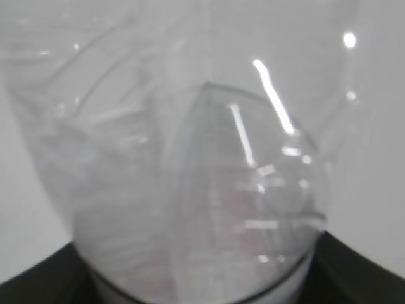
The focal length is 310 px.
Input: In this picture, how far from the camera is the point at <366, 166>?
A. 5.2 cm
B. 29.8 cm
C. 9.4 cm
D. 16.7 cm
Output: B. 29.8 cm
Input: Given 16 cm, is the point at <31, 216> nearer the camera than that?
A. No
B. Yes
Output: A. No
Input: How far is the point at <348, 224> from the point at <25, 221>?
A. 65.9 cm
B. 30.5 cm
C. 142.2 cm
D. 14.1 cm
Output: B. 30.5 cm
